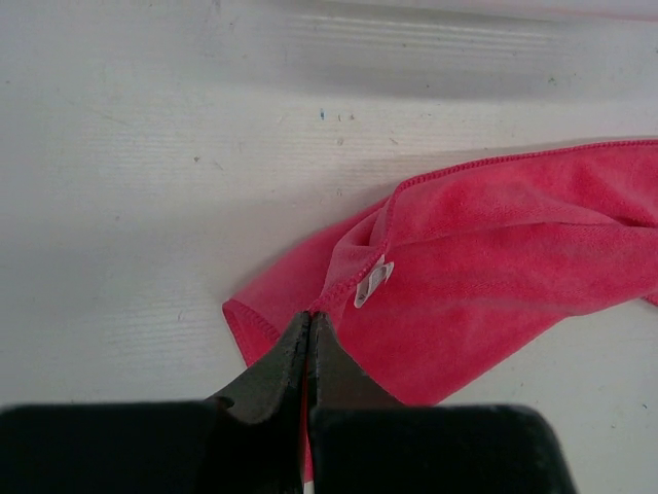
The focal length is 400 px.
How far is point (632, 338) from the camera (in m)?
0.307
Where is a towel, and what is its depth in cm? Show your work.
Pixel: (444, 277)
Opposite edges: (417, 176), (500, 360)
Size in the image = √((500 − 417)² + (360 − 176)²) = 202 px
Actual size ≈ 14.2 cm
Depth = focal length × actual size ÷ size in the image = 400 × 14.2 ÷ 202 = 28.1 cm
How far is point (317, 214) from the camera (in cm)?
24.6
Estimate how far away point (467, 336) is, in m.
0.271
